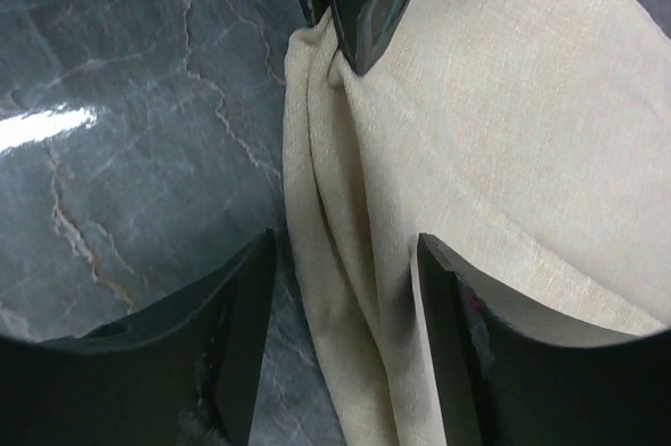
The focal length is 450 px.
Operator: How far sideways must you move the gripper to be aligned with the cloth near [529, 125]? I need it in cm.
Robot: right 9.2
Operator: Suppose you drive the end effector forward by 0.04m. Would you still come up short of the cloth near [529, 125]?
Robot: Yep
